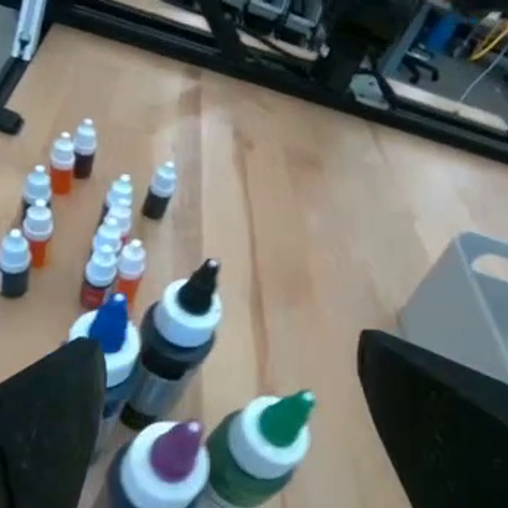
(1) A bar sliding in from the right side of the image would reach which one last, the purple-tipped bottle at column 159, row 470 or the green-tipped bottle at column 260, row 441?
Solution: The purple-tipped bottle.
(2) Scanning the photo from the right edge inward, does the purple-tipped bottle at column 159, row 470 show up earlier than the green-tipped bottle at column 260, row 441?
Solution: No.
